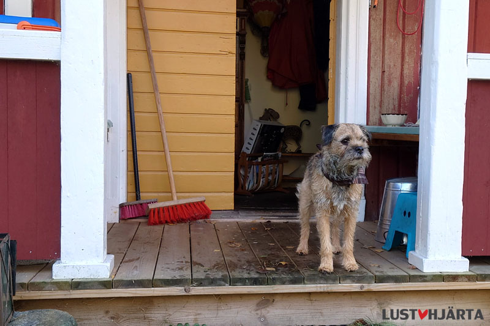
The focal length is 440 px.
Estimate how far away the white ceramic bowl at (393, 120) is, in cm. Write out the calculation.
Opposite edges: (380, 118), (406, 118)
Actual size ≈ 24.0 cm
Size in pixels = 406 − 380 = 26 px
Distance = focal length × actual size / size in pixels = 440 × 24.0 / 26 = 406.2 cm
